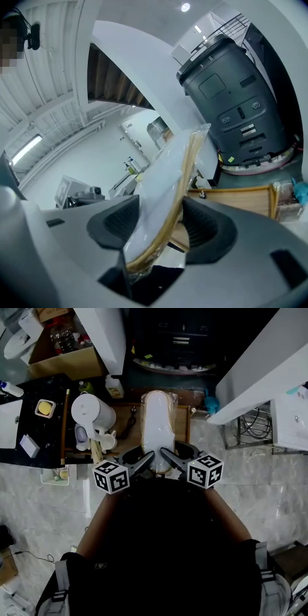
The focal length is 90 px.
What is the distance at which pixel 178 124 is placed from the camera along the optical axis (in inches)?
27.01

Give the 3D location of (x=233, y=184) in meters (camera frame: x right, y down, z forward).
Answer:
(0.703, 0.275, 0.614)

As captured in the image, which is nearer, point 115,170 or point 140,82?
point 140,82

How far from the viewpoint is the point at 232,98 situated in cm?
40.2

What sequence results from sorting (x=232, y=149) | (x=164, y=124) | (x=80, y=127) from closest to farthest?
(x=232, y=149) < (x=164, y=124) < (x=80, y=127)

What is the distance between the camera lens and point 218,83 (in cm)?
40.9

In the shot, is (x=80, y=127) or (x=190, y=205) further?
(x=80, y=127)

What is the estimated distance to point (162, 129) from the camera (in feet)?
6.37

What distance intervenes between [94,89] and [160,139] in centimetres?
186.6

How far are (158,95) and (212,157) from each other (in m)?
0.80

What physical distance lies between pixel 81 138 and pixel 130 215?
136.72 inches

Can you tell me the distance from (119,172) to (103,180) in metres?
0.58

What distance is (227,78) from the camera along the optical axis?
35.6 cm

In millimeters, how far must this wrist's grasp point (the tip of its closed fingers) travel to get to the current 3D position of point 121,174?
3185

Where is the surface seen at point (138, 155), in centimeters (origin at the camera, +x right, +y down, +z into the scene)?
(-58.6, 5.7, 345.3)

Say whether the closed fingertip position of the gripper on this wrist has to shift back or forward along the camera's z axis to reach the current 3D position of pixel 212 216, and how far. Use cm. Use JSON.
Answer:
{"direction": "back", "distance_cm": 6.0}

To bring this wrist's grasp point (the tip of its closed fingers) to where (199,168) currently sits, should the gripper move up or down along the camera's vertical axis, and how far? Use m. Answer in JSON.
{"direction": "down", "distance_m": 0.088}

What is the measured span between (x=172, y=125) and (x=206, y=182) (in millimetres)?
563

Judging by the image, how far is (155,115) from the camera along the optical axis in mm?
4200

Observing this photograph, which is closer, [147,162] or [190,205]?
[190,205]

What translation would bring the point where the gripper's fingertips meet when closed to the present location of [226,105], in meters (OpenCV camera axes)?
(0.469, -0.380, 0.350)

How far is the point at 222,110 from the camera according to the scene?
488mm

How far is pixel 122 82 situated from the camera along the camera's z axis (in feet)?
5.29

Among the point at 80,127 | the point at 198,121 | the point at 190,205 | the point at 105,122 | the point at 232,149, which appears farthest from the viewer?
the point at 105,122

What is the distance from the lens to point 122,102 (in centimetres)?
216.3

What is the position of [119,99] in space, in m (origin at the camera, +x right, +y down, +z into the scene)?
(-0.902, -1.382, 2.072)

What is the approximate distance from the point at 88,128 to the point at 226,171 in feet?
11.20
